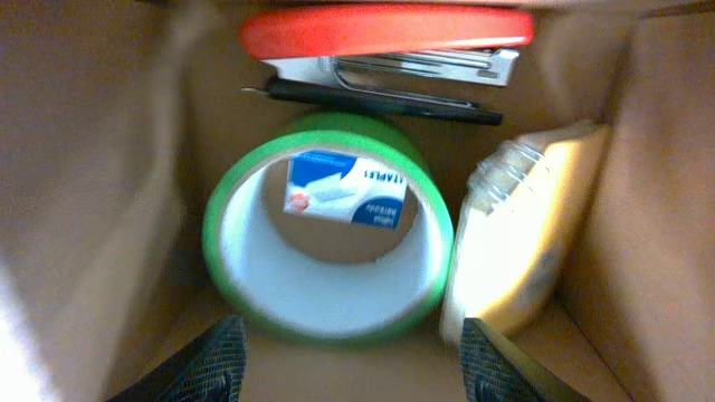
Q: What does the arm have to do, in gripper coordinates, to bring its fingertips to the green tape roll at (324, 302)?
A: left by 0.5 inches, down by 1.6 inches, forward by 2.4 inches
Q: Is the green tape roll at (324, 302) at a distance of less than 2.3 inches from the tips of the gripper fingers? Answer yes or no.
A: no
